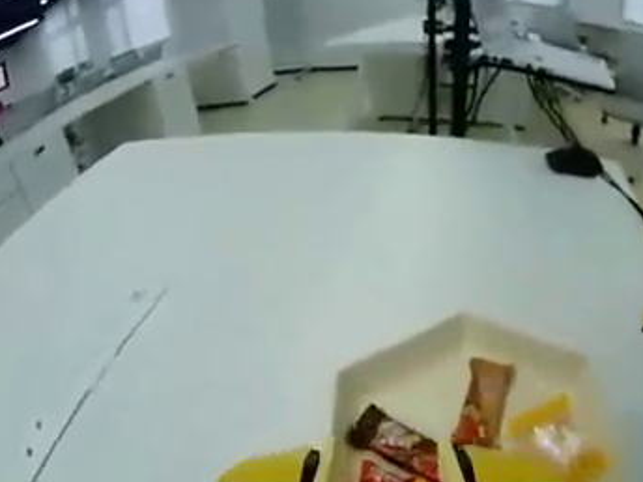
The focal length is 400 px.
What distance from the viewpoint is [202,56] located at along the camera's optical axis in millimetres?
3145

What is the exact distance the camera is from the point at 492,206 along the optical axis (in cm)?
47.6

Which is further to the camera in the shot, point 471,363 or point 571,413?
point 471,363

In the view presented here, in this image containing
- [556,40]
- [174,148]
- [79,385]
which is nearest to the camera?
[79,385]

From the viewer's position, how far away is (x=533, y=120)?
2.537 meters

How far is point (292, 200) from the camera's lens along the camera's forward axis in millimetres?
559

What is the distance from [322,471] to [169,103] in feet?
10.138

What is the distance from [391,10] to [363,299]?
14.169 feet

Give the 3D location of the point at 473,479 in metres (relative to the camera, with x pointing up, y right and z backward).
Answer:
(-0.055, 0.034, -0.074)

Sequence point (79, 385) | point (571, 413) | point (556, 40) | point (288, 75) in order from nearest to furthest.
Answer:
point (571, 413) → point (79, 385) → point (556, 40) → point (288, 75)

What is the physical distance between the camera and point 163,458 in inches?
10.61

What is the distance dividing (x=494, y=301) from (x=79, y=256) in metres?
0.602

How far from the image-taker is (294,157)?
68.5cm

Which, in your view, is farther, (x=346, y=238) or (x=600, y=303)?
(x=346, y=238)

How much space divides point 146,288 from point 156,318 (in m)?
0.062

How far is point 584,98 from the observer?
10.180 feet

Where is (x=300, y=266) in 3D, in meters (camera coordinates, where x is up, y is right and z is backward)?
(-0.028, -0.024, -0.438)

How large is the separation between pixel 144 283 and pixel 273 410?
0.266 m

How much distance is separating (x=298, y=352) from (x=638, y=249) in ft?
1.352

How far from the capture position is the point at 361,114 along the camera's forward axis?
3038 mm

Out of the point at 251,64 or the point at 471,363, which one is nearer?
the point at 471,363

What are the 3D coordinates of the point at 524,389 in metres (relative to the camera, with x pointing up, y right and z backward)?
(-0.113, 0.154, -0.259)

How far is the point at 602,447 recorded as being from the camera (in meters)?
0.187
